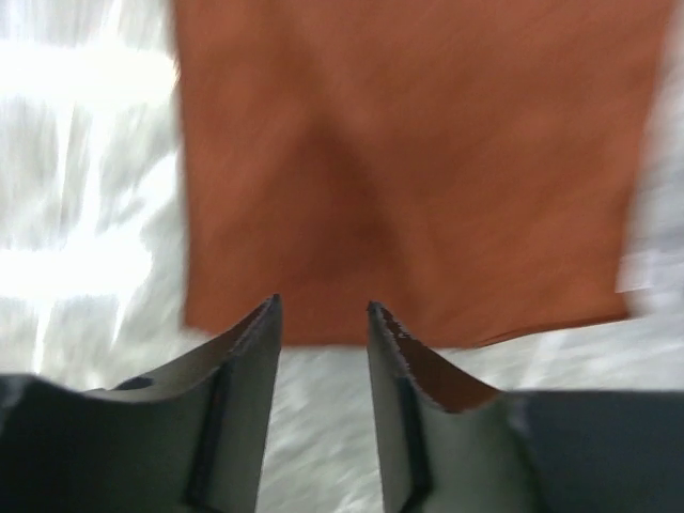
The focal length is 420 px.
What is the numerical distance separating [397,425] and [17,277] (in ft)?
0.616

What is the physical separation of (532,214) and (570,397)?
239 millimetres

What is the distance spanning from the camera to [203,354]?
93 millimetres

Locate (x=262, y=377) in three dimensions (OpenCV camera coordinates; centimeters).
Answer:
(-2.1, 3.2, 11.1)

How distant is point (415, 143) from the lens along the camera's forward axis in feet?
0.704

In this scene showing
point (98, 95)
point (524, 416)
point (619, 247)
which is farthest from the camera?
point (619, 247)

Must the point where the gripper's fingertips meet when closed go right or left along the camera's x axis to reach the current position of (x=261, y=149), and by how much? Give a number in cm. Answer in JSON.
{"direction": "left", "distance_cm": 3.1}

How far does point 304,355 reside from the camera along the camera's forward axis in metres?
0.233

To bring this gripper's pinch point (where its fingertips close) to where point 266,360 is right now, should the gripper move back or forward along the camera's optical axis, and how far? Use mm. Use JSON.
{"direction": "back", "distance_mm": 31}

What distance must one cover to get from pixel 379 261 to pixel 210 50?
0.424 ft

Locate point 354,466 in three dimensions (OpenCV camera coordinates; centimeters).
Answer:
(0.9, 13.2, 26.6)

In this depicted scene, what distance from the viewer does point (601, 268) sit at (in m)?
0.280

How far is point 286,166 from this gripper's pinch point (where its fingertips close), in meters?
0.083

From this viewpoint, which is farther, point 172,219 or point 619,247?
point 619,247

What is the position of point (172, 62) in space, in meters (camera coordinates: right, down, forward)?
(-0.071, -0.083, 0.176)

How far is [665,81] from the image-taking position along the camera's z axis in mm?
253

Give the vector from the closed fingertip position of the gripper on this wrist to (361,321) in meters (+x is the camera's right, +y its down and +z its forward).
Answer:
(0.018, 0.017, 0.087)

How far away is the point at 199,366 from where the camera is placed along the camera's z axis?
8.6 cm

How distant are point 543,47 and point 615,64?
0.172 ft

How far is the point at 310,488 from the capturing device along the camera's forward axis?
26.1cm

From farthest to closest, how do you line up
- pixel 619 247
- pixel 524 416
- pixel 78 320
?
pixel 619 247
pixel 78 320
pixel 524 416

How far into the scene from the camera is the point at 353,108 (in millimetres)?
201

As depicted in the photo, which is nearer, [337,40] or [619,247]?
[337,40]

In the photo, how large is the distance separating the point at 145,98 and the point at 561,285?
261 millimetres

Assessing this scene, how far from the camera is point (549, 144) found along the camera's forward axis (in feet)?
0.786

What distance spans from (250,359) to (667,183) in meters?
0.309

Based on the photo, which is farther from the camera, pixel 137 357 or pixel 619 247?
pixel 619 247
